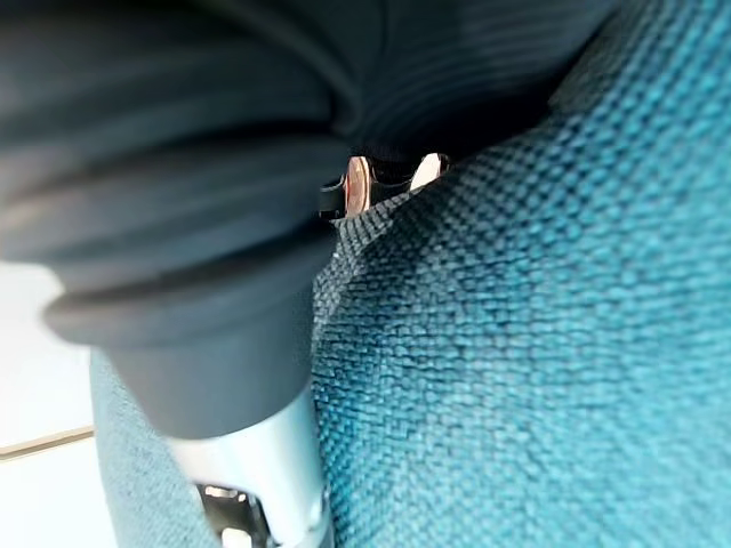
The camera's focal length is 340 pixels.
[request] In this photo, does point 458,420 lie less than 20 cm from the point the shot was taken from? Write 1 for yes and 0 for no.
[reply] 1
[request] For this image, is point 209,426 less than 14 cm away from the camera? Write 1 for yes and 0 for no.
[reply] 1
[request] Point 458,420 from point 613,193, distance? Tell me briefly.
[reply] A string stretched from point 458,420 to point 613,193 would measure 5.2 cm.
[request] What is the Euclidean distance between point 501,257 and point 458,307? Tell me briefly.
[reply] Point 501,257 and point 458,307 are 1.4 cm apart.
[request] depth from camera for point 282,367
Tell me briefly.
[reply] From the lens, point 282,367 is about 6.7 cm away.
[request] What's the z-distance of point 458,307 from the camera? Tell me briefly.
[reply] The estimated depth of point 458,307 from the camera is 7.6 cm.
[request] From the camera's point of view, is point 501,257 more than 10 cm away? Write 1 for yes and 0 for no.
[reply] 0
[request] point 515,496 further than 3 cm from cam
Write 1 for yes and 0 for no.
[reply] 1
